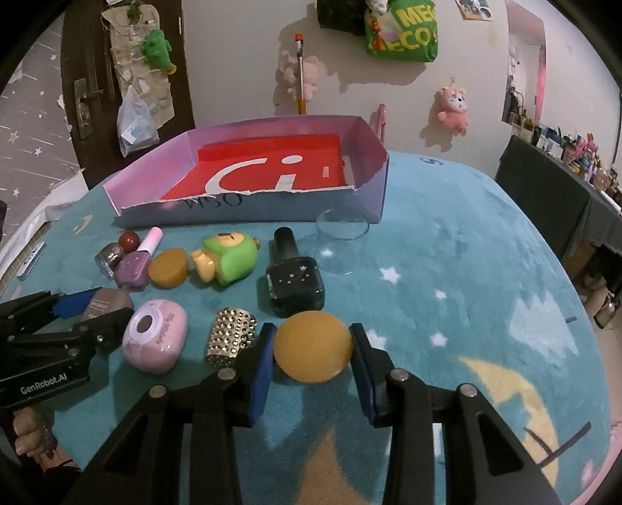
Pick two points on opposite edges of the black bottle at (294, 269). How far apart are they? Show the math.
Physical size ≈ 3.3 cm
Opposite edges: (266, 276), (317, 264)
Apparent size = √((317 - 266)² + (276 - 264)²) = 52 px
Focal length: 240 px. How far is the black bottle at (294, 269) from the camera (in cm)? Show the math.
Distance from the camera = focal length × physical size / apparent size = 240 × 3.3 / 52 = 15.2 cm
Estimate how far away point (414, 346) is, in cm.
13.0
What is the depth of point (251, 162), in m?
0.351
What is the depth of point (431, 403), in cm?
6.3
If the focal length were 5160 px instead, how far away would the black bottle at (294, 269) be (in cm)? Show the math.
Distance from the camera = focal length × physical size / apparent size = 5160 × 3.3 / 52 = 327.5 cm
